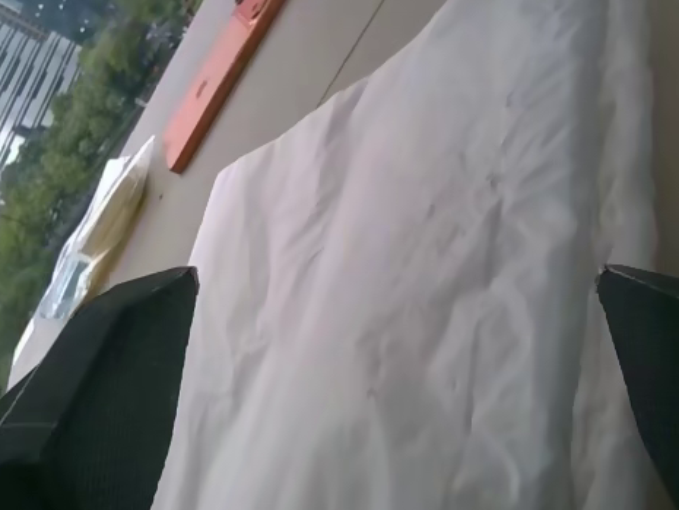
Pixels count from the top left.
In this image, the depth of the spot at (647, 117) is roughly 0.119 meters.
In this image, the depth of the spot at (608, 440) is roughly 0.095 meters.
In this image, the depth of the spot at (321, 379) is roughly 0.170 meters.
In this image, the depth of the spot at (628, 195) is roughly 0.115 meters.
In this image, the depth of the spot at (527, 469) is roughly 0.100 meters.
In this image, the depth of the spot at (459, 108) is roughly 0.170 meters.
